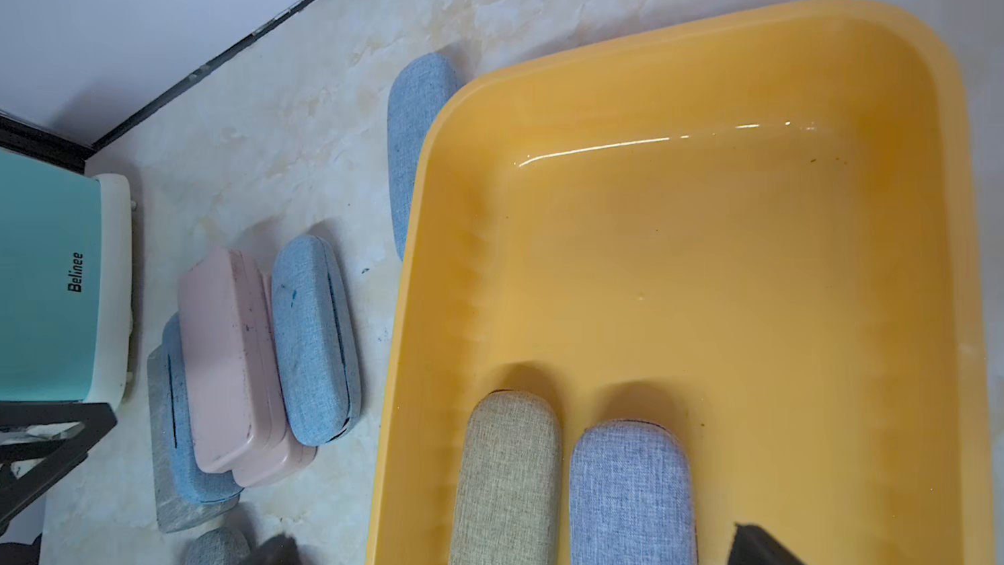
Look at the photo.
- Of the blue case at (319, 370) and the yellow tub at (690, 250), which is a longer way from the camera?
[A] the blue case [B] the yellow tub
- [A]
- Compute the real length of the pink case at (229, 351).
[A] 25.3 cm [B] 37.3 cm [C] 17.2 cm
- [C]
- Can I get the width of the blue case at (319, 370)?
[A] 6.3 cm [B] 4.4 cm
- [A]
